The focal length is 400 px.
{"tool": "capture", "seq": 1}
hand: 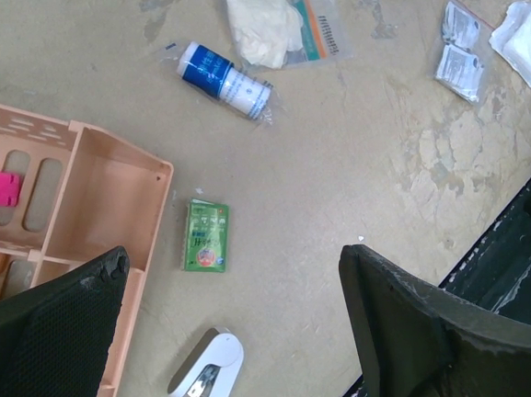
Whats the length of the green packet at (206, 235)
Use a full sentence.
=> The longest visible dimension of the green packet at (206, 235) is 2.2 inches.
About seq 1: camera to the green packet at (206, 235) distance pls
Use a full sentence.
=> The green packet at (206, 235) lies at roughly 12.8 inches from the camera.
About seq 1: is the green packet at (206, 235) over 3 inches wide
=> no
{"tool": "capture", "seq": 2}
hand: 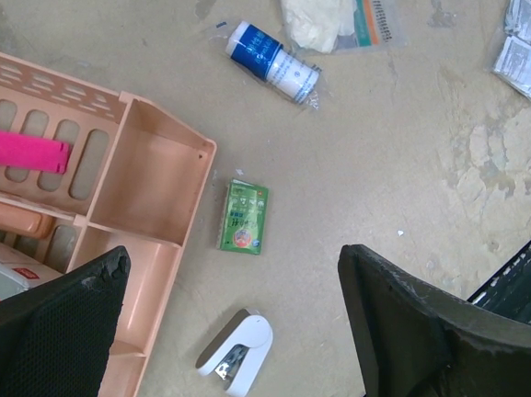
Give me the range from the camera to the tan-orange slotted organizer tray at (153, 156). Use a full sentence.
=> From where the picture was taken, the tan-orange slotted organizer tray at (153, 156) is about 12.9 inches away.
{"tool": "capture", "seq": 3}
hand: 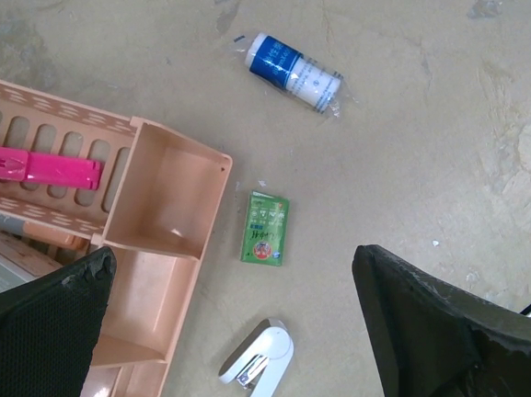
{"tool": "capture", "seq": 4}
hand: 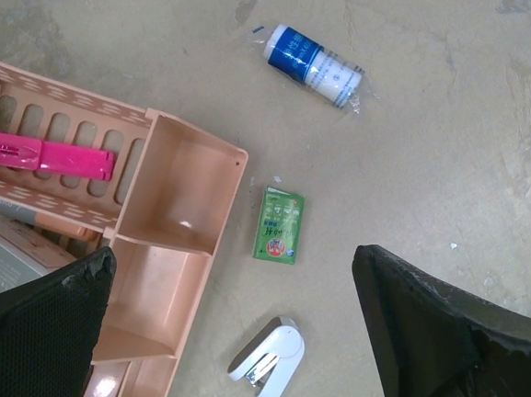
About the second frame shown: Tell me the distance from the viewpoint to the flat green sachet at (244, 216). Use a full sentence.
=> Seen from the camera, the flat green sachet at (244, 216) lies at a depth of 12.8 inches.
